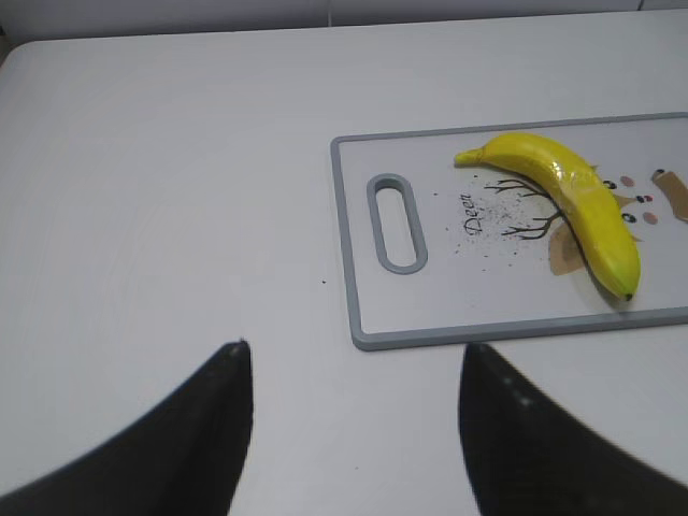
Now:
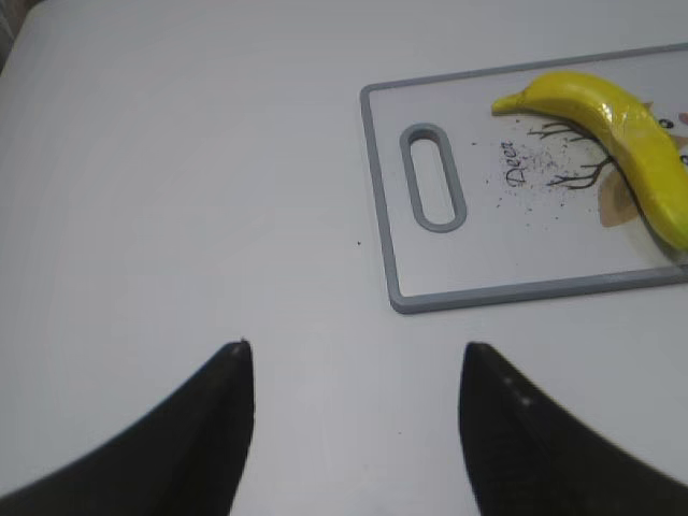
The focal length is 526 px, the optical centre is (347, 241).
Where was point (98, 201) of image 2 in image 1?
[68, 233]
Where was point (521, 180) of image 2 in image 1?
[478, 229]
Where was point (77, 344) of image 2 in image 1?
[35, 373]
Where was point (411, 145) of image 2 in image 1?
[376, 193]
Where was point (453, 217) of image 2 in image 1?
[414, 260]
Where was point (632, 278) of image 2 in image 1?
[579, 323]
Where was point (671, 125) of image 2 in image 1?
[614, 186]
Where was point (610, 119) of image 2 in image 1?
[559, 176]
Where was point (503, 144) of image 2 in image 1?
[462, 196]
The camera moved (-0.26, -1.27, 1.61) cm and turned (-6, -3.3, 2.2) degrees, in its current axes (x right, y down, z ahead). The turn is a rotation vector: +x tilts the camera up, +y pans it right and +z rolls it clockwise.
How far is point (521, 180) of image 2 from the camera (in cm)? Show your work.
In image 1: (478, 229)
Lens distortion: small
With the camera's turn undone = (478, 229) rotated by (6, 3.3, -2.2) degrees = (510, 167)
Parallax in y = 167 - 180 = -13 px
Pixels from centre = 167 - 241 = -74 px
Depth = (focal length * move down - pixels from centre * move ahead) / parallax = (526 * (-1.27) - (-74) * 1.61) / (-13) = (-668.02 - (-119.14)) / (-13) = -548.88 / (-13) = 42.2 cm
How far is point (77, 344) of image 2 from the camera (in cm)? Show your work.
In image 1: (35, 373)
Lens distortion: small
With the camera's turn undone = (35, 373) rotated by (6, 3.3, -2.2) degrees = (85, 323)
Parallax in y = 323 - 344 = -21 px
Pixels from centre = 323 - 241 = 82 px
Depth = (focal length * move down - pixels from centre * move ahead) / parallax = (526 * (-1.27) - 82 * 1.61) / (-21) = (-668.02 - 132.02) / (-21) = -800.04 / (-21) = 38.1 cm
